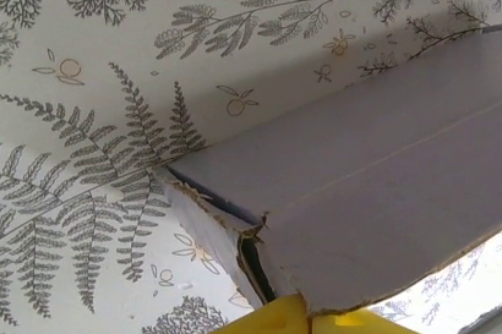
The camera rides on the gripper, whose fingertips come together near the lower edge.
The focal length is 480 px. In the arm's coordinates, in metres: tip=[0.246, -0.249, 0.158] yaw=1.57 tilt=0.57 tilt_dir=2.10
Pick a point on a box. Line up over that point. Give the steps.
Box: at (349, 197)
Going straight down, the gripper lands at: (183, 200)
Offset right in the picture ≈ 0.020 m
Offset up in the picture ≈ 0.019 m
Picture right, in the arm's axes = (cos(yaw), sin(yaw)) = (cos(1.57), sin(1.57)) = (0.001, 1.000)
Picture up, in the arm's axes = (-sin(yaw), cos(yaw)) = (-1.000, 0.001)
Move = offset right × picture right + offset up × picture up = 0.020 × (0.001, 1.000) + 0.019 × (-1.000, 0.001) = (-0.019, 0.020) m
Target = tip + move = (0.246, -0.249) + (-0.019, 0.020) = (0.227, -0.229) m
Distance to move = √((-0.019)² + 0.020²) = 0.028 m
Lined up to begin with (within 0.02 m)? 0.028 ≥ 0.02, so no
